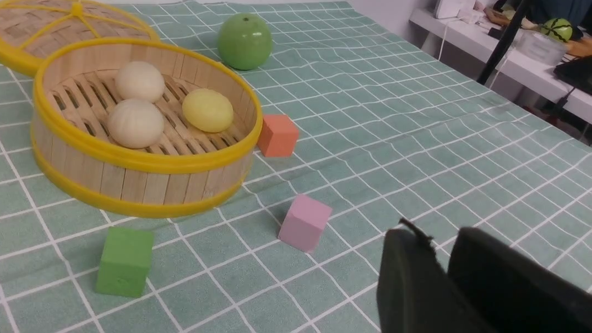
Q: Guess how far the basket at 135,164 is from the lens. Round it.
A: I'd estimate 0.40 metres.
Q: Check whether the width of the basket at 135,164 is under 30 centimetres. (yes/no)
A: yes
